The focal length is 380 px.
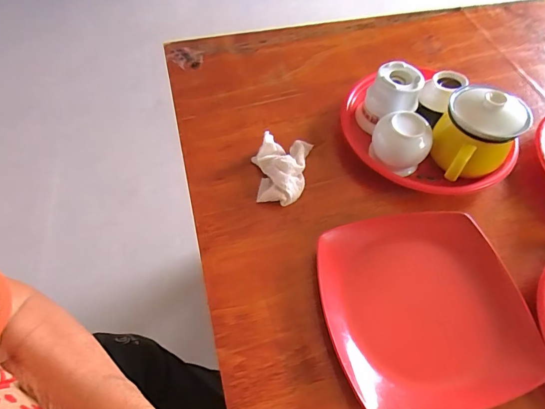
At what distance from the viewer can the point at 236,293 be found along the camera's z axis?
0.415 m

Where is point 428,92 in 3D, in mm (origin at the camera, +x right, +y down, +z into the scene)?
(227, -163, 546)

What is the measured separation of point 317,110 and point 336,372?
1.228 feet

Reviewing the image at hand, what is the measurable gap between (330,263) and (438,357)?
0.462ft

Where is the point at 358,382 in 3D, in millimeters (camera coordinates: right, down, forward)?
(80, 166, 351)

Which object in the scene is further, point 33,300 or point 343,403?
point 343,403

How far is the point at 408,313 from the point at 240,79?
0.429 metres

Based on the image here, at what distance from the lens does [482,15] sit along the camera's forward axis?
2.451ft

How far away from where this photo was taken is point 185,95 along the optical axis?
58.8cm

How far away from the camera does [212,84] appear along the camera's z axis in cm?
60.6

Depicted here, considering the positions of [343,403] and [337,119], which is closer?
[343,403]

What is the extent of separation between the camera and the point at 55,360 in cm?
28.4

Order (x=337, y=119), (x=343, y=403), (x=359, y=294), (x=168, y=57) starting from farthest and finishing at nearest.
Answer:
(x=168, y=57)
(x=337, y=119)
(x=359, y=294)
(x=343, y=403)

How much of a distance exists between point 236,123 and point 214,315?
285mm

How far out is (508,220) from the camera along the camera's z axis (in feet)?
1.565

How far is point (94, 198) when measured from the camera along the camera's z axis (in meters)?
1.169

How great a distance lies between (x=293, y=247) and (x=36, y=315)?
0.257 meters

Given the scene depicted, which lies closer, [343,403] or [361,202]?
[343,403]

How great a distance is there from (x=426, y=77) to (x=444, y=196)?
21.6 centimetres

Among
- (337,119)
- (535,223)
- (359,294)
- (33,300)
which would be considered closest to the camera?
(33,300)

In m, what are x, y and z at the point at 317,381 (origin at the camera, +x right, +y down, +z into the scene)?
(0.044, 0.172, 0.368)

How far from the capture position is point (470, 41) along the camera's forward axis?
2.279ft

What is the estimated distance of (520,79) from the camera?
2.084ft
